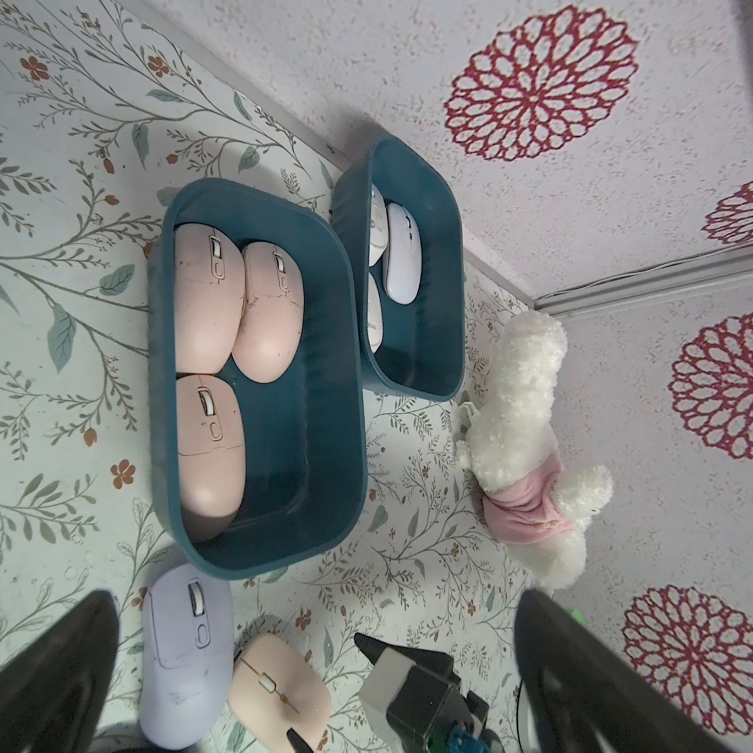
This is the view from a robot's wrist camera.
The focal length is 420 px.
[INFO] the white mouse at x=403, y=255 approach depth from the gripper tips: 0.43 meters.
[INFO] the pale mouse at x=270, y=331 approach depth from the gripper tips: 0.26 meters.
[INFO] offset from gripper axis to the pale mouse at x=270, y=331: Left 0.04 meters / down 0.04 meters.
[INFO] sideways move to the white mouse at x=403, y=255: Right 0.09 meters.
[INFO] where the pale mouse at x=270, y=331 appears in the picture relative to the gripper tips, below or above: Above.
